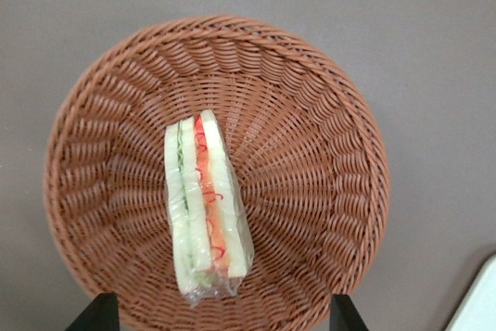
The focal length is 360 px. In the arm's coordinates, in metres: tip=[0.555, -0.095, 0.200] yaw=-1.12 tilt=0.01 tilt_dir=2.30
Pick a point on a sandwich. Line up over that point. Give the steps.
Sandwich: pixel (205, 206)
Where the gripper would land: (236, 239)
Error right in the picture ~ -0.024 m
Error up in the picture ~ 0.020 m
Picture right, in the arm's axes = (cos(yaw), sin(yaw)) = (cos(-1.12), sin(-1.12)) = (0.436, -0.900)
Picture up, in the arm's axes = (-sin(yaw), cos(yaw)) = (0.900, 0.436)
Move = error right * picture right + error up * picture up = -0.024 * (0.436, -0.900) + 0.020 * (0.900, 0.436) = (0.008, 0.030) m
New position = tip + move = (0.555, -0.095) + (0.008, 0.030) = (0.563, -0.065) m
Distance to move = sqrt(0.008**2 + 0.030**2) = 0.031 m
Lined up before the move (within 0.02 m)? 0.031 >= 0.02, so no
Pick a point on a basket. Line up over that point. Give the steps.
Basket: pixel (104, 114)
Where the gripper would land: (236, 239)
Error right in the picture ~ -0.118 m
Error up in the picture ~ 0.088 m
Picture right, in the arm's axes = (cos(yaw), sin(yaw)) = (cos(-1.12), sin(-1.12)) = (0.436, -0.900)
Picture up, in the arm's axes = (-sin(yaw), cos(yaw)) = (0.900, 0.436)
Move = error right * picture right + error up * picture up = -0.118 * (0.436, -0.900) + 0.088 * (0.900, 0.436) = (0.028, 0.145) m
New position = tip + move = (0.555, -0.095) + (0.028, 0.145) = (0.583, 0.050) m
Distance to move = sqrt(0.028**2 + 0.145**2) = 0.148 m
Lined up before the move (within 0.02 m)? 0.148 >= 0.02, so no
